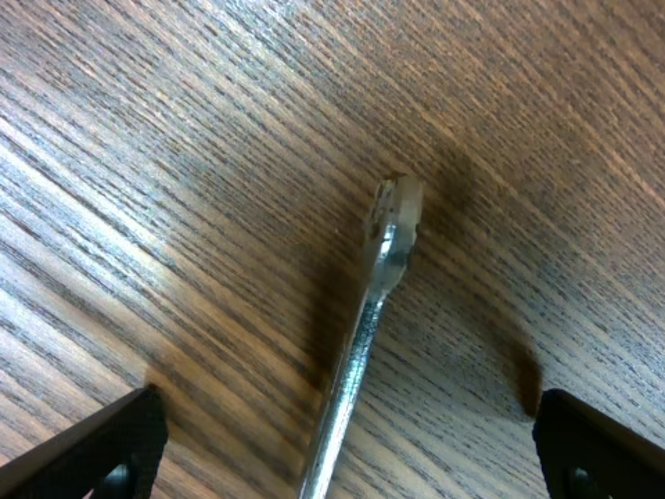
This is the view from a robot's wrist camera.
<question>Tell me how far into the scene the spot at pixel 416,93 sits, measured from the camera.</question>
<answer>The camera is 8 cm from the spot at pixel 416,93.</answer>
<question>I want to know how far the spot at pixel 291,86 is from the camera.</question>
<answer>Around 8 cm.</answer>
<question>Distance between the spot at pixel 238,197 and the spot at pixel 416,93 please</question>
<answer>The distance is about 4 cm.</answer>
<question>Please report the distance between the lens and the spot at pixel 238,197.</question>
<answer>9 cm.</answer>
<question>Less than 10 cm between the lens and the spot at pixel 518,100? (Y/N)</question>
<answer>Y</answer>
